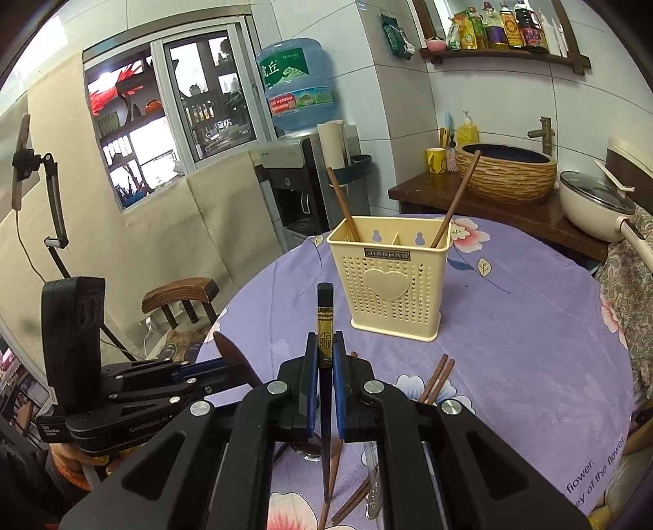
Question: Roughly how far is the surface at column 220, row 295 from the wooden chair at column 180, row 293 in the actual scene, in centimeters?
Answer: 54.1 cm

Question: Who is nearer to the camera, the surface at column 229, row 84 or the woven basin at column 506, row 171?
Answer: the woven basin at column 506, row 171

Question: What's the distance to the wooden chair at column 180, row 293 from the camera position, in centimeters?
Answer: 59.3 cm

